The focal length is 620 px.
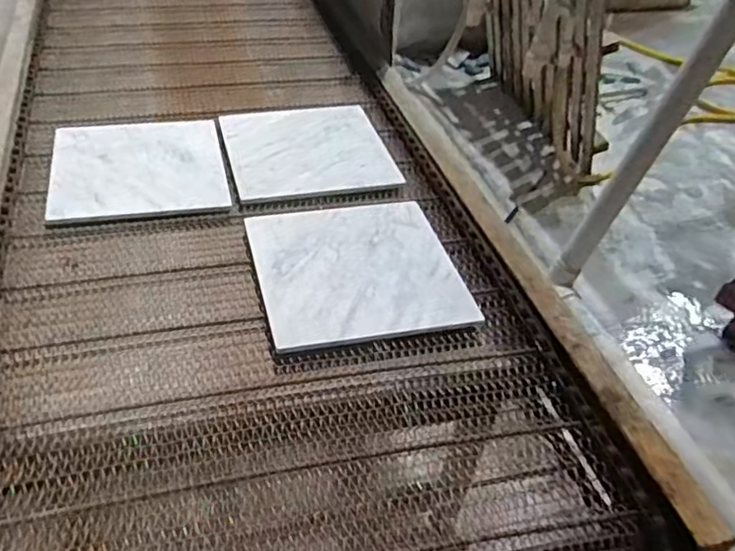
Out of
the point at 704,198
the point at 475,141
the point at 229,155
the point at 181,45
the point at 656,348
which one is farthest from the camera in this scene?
the point at 475,141

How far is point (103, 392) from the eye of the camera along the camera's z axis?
0.757m

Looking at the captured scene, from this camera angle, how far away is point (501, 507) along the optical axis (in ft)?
2.276

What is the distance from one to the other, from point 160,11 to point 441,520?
1535 mm

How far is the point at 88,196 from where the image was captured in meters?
1.024

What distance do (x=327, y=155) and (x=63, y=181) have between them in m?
0.469

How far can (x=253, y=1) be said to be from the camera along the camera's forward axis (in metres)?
1.785

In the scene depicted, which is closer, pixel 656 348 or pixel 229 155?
pixel 229 155

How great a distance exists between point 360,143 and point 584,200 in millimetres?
1410

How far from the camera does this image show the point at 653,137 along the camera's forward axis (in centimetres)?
167.1

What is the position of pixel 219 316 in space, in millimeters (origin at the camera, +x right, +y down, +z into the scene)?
(-214, 60, 881)

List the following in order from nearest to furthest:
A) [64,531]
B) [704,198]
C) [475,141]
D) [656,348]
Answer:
1. [64,531]
2. [656,348]
3. [704,198]
4. [475,141]

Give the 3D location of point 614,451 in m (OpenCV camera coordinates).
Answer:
(0.295, 0.215, 0.762)

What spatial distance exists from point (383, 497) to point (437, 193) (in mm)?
616

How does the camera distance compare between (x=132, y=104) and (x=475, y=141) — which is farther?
(x=475, y=141)

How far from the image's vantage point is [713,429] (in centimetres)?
172.4

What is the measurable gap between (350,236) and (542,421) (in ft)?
1.380

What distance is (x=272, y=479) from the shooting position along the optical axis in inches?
27.04

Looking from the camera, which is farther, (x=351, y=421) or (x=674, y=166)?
(x=674, y=166)

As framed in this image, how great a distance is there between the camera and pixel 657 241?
237.2cm

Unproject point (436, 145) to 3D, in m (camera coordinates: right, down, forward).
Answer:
(0.134, -0.254, 1.296)

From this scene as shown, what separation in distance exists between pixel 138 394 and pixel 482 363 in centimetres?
45.7

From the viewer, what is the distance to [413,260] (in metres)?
0.988
